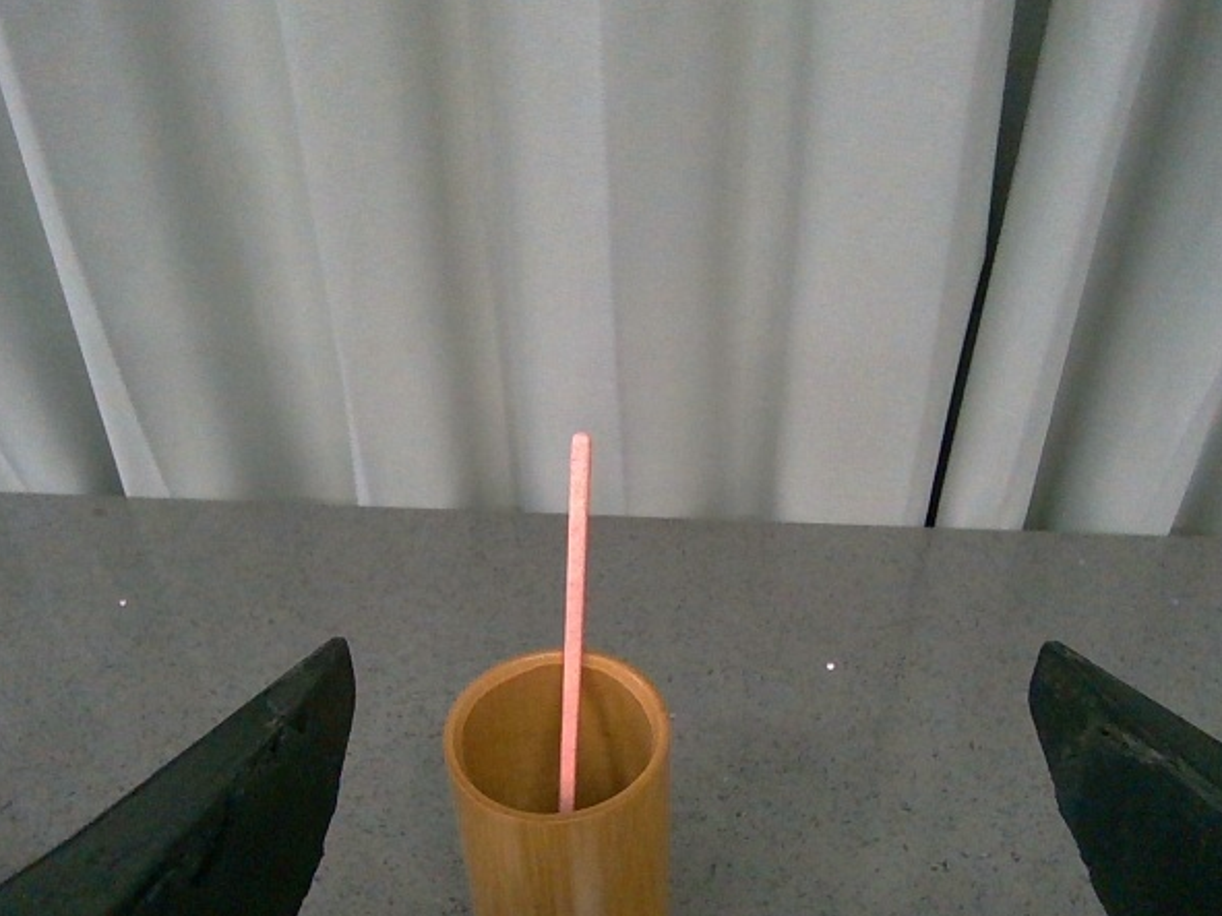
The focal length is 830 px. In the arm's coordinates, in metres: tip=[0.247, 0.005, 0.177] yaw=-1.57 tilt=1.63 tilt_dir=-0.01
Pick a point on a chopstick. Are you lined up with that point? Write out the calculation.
Chopstick: at (573, 613)
Spot straight below the gripper: below the picture
Gap right in the picture ≈ -0.025 m
Gap up in the picture ≈ 0.178 m
Picture right, in the arm's axes = (cos(yaw), sin(yaw)) = (cos(-1.57), sin(-1.57)) = (0.001, -1.000)
Picture up, in the arm's axes = (-sin(yaw), cos(yaw)) = (1.000, 0.001)
Move = gap right * picture right + gap up * picture up = -0.025 * (0.001, -1.000) + 0.178 * (1.000, 0.001) = (0.178, 0.025) m
Target = tip + move = (0.247, 0.005) + (0.178, 0.025) = (0.425, 0.030) m
Distance to move = sqrt(0.178^2 + 0.025^2) = 0.180 m
Lined up (within 0.02 m)? 0.180 >= 0.02, so no
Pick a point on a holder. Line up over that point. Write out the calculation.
Holder: at (561, 840)
Spot straight below the gripper: below the picture
Gap right in the picture ≈ -0.028 m
Gap up in the picture ≈ 0.103 m
Picture right, in the arm's axes = (cos(yaw), sin(yaw)) = (cos(-1.57), sin(-1.57)) = (0.001, -1.000)
Picture up, in the arm's axes = (-sin(yaw), cos(yaw)) = (1.000, 0.001)
Move = gap right * picture right + gap up * picture up = -0.028 * (0.001, -1.000) + 0.103 * (1.000, 0.001) = (0.103, 0.028) m
Target = tip + move = (0.247, 0.005) + (0.103, 0.028) = (0.350, 0.033) m
Distance to move = sqrt(0.103^2 + 0.028^2) = 0.107 m
Lined up to begin with (within 0.02 m)? 0.107 >= 0.02, so no
